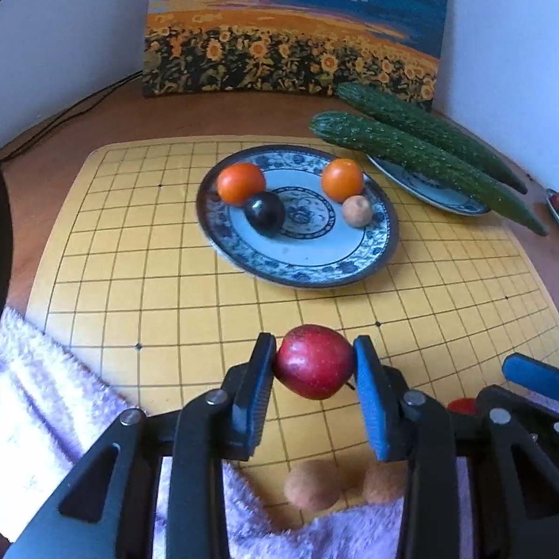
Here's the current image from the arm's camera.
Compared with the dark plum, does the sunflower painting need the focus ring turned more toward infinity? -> yes
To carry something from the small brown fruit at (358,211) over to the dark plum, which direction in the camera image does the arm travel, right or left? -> left
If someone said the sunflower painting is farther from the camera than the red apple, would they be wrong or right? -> right
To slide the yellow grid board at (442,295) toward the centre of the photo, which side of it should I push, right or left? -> right
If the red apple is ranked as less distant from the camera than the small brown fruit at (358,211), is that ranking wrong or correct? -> correct
